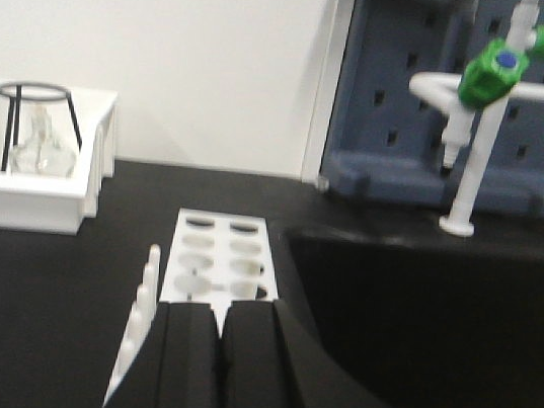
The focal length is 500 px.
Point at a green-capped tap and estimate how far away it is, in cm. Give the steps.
Position in the image: (497, 68)
Edge pixels: (475, 60), (507, 92)
Span in pixels = √((507 − 475)² + (92 − 60)²) = 45 px
Actual span ≈ 3.7 cm
Distance from the camera = focal length × actual span / span in pixels = 500 × 3.7 / 45 = 41.1 cm
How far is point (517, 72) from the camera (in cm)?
40.9
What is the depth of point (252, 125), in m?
0.774
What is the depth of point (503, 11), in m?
0.689
